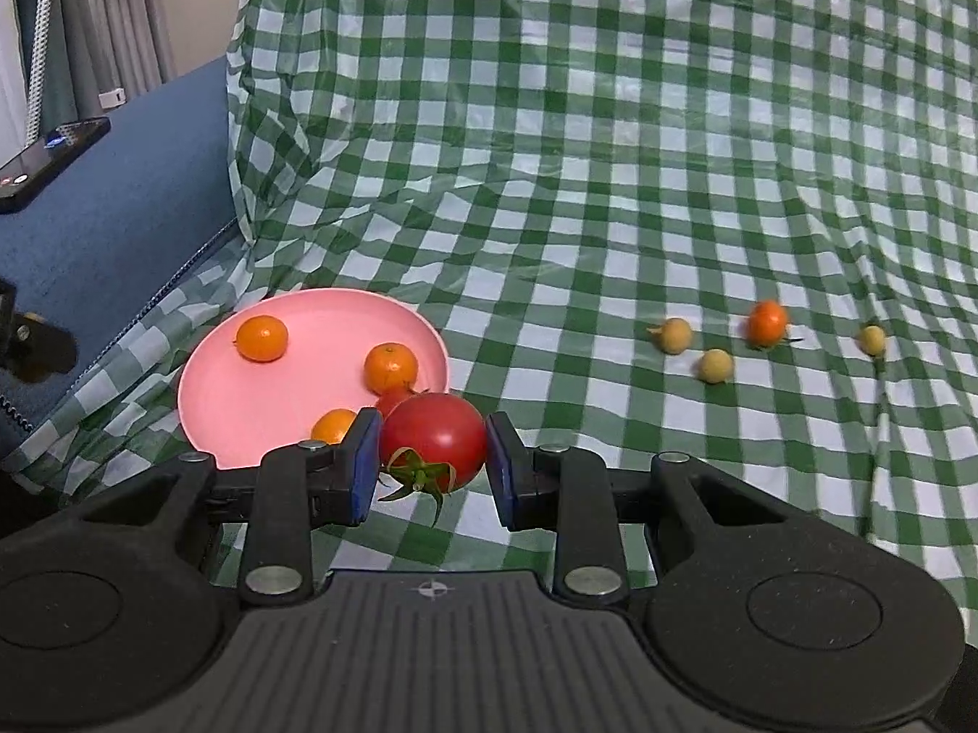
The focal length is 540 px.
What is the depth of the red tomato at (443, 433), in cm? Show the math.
Physical size ≈ 2.6 cm
Edges: (393, 476), (474, 408)
Size in the image = √((474 - 393)² + (476 - 408)²) = 106 px
Distance = focal length × physical size / size in the image = 540 × 2.6 / 106 = 13.2 cm
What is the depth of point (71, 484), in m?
0.301
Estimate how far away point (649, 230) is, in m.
0.544
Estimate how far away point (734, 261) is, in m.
0.500
